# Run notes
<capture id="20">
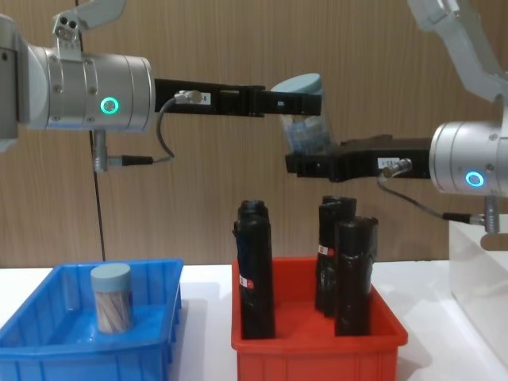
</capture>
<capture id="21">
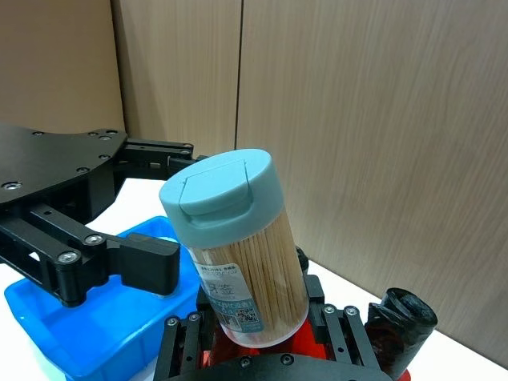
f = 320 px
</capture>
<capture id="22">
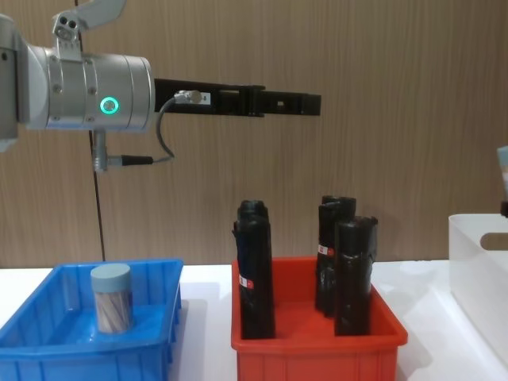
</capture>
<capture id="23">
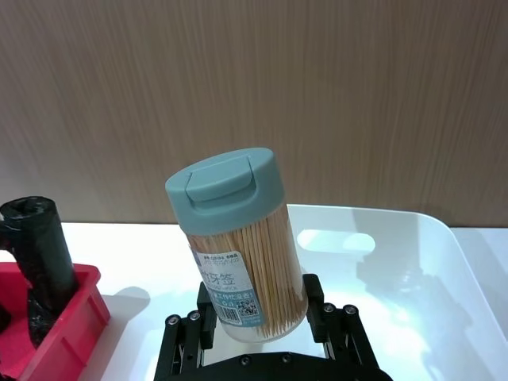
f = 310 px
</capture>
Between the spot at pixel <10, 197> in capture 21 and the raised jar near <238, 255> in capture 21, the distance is 85 mm.
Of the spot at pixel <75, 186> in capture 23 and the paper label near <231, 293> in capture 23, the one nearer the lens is the paper label near <231, 293> in capture 23.
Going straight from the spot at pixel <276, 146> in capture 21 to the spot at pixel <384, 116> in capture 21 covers 194 mm.
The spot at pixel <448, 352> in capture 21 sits 438 mm from the camera.
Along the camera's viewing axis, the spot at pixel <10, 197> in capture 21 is 112 mm out.
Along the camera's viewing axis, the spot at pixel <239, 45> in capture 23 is 347 mm out.
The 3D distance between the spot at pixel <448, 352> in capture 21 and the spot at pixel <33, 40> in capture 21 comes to 920 mm.
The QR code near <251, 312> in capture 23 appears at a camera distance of 126 mm.
